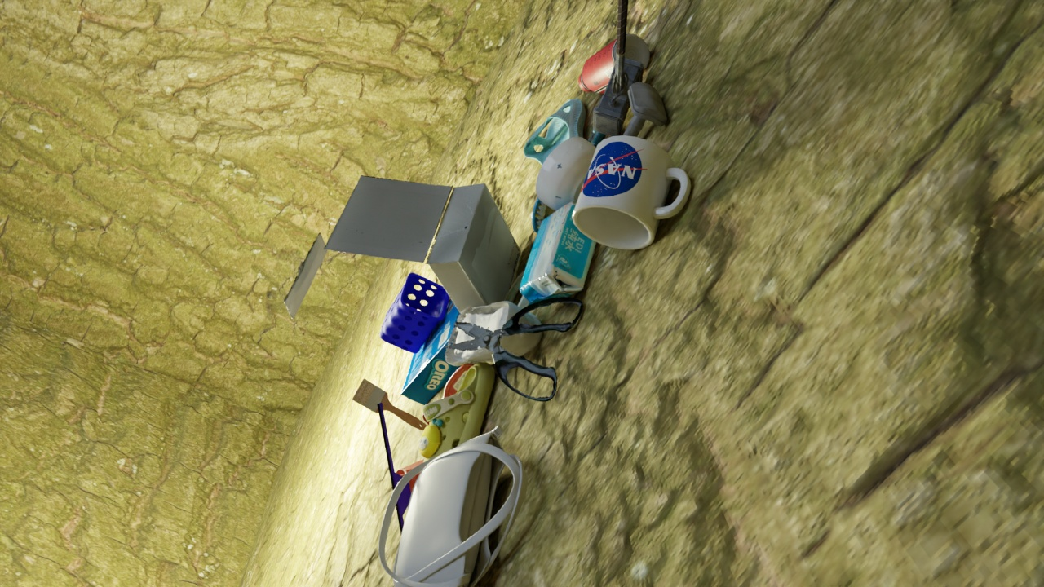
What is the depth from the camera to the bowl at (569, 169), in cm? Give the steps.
Edges: (582, 137), (550, 208)
Real size across the view ≈ 10.7 cm
Apparent size = sqrt((582 - 550)^2 + (208 - 137)^2) = 78 px
Focal length ≈ 750 px
Distance from the camera = focal length * real size / apparent size = 750 * 10.7 / 78 = 102.9 cm
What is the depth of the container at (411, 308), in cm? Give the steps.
Edges: (434, 282), (397, 347)
Real size across the view ≈ 13.5 cm
Apparent size = sqrt((434 - 397)^2 + (347 - 282)^2) = 75 px
Distance from the camera = focal length * real size / apparent size = 750 * 13.5 / 75 = 135.0 cm
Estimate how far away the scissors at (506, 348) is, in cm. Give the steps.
Edges: (455, 324), (577, 324)
Real size across the view ≈ 15.2 cm
Apparent size = 577 - 455 = 122 px
Distance from the camera = focal length * real size / apparent size = 750 * 15.2 / 122 = 93.4 cm
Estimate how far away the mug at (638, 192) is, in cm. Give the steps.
Edges: (650, 141), (612, 248)
Real size across the view ≈ 12.2 cm
Apparent size = sqrt((650 - 612)^2 + (248 - 141)^2) = 114 px
Distance from the camera = focal length * real size / apparent size = 750 * 12.2 / 114 = 80.3 cm
